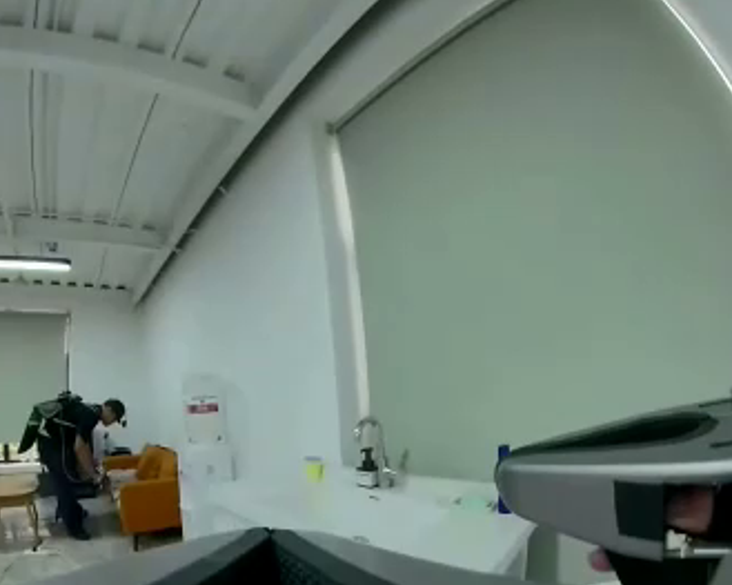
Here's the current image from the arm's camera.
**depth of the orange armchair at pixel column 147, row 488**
Around 5.9 ft.

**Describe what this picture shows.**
A white room with a sink counter beside a large covered window, a person bending over near some furniture in the background, and parts of a grey and black device close to the camera.

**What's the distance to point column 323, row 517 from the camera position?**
Around 2.7 ft.

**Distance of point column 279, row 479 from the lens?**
Around 4.1 ft.

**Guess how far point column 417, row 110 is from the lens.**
Around 5.0 ft.

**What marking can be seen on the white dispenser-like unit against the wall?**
It has a label with a red band across it.

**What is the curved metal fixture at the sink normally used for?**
Running water for washing

